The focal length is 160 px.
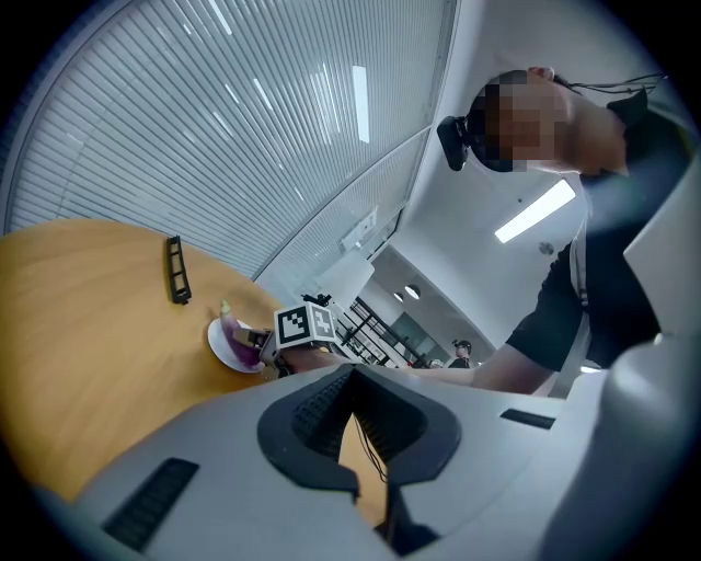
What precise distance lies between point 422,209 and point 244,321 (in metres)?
3.055

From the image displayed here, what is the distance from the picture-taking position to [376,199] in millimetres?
1375

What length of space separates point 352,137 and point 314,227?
1.862 feet

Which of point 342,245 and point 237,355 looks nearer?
point 237,355

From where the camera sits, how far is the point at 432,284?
282.2cm

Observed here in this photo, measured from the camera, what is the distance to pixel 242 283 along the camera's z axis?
57.6cm

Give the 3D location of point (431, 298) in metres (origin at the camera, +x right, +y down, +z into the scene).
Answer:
(1.939, 0.436, 3.755)

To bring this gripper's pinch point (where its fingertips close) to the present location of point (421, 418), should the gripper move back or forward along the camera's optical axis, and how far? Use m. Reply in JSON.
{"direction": "back", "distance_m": 0.059}

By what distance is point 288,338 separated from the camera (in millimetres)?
236

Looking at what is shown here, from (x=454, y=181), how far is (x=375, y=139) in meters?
1.740

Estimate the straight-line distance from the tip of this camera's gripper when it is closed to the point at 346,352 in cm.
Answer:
315.1

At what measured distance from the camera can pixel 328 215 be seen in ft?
3.403

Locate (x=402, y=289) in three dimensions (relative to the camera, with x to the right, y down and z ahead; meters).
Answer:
(1.311, 0.235, 4.075)

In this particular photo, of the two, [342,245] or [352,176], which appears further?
[342,245]

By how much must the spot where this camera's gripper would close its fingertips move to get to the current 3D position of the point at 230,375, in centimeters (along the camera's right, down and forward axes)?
(-23.5, 12.6, 13.8)

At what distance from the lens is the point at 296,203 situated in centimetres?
76.6

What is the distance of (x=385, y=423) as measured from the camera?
0.070m

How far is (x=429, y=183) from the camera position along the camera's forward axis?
6.802ft

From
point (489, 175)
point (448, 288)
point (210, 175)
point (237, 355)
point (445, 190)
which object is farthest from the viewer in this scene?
point (448, 288)

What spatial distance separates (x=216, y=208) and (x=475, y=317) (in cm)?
364.7

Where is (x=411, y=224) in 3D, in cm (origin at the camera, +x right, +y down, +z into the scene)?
(116.7, -109.1, 299.3)

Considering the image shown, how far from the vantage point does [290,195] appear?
70.4 cm

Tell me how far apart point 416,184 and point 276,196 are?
5.770 ft

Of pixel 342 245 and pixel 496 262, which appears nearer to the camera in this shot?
pixel 342 245

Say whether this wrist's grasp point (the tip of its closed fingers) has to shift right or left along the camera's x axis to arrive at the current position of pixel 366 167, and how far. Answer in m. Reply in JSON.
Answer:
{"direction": "right", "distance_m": 0.092}

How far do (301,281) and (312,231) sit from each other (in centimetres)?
54.4

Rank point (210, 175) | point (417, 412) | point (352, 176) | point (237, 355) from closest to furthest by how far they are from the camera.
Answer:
point (417, 412)
point (237, 355)
point (210, 175)
point (352, 176)
